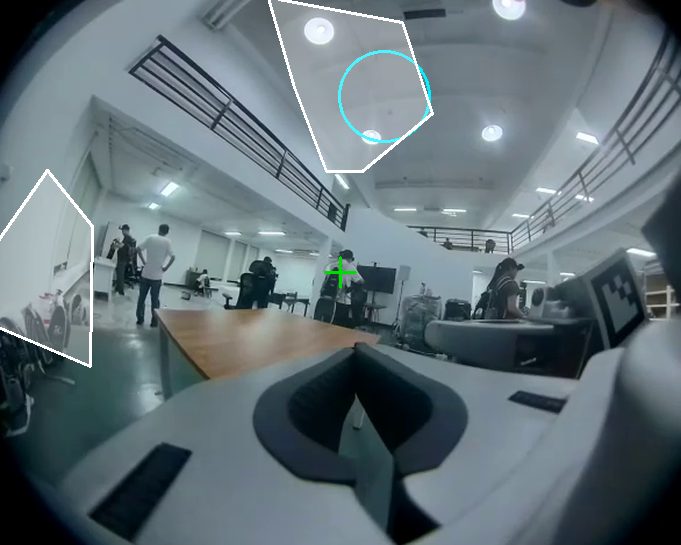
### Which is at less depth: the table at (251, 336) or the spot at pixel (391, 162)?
For the table at (251, 336) versus the spot at pixel (391, 162), closer to the camera is the table at (251, 336).

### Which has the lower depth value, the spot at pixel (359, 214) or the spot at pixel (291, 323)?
Between the spot at pixel (359, 214) and the spot at pixel (291, 323), the one more in the foreground is the spot at pixel (291, 323).

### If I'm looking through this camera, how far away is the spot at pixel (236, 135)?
The distance from the camera to the spot at pixel (236, 135) is 2.0 m.

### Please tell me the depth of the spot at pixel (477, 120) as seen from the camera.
Looking through the camera, the spot at pixel (477, 120) is about 2.6 m away.

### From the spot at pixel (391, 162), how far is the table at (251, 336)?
distance from the spot at pixel (391, 162) to the table at (251, 336) is roughly 6.1 m

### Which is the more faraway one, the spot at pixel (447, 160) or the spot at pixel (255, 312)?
In terms of distance to the camera, between the spot at pixel (447, 160) and the spot at pixel (255, 312) the larger belongs to the spot at pixel (447, 160).

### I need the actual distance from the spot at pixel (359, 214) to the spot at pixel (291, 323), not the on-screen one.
The distance separating the spot at pixel (359, 214) and the spot at pixel (291, 323) is roughly 4.6 m.

